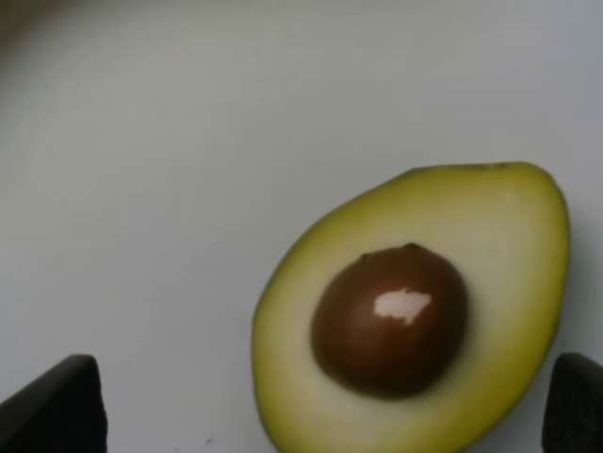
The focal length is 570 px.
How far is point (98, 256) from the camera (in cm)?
17.2
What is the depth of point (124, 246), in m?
0.17
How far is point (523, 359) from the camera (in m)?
0.14
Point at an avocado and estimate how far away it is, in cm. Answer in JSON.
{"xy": [407, 316], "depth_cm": 12.8}
